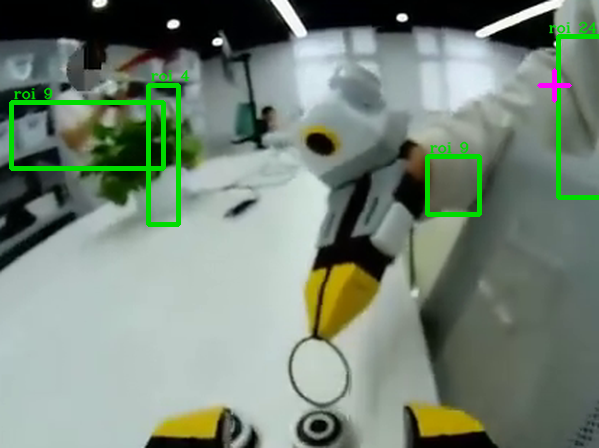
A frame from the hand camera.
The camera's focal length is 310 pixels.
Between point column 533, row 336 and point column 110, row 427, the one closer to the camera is point column 533, row 336.
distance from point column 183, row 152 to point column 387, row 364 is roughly 28.5 inches
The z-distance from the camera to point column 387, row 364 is 9.4 inches.
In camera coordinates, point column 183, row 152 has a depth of 30.1 inches.
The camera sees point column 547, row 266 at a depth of 6.3 inches.
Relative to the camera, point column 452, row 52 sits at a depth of 160.5 inches.
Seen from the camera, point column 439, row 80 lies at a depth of 167.3 inches.
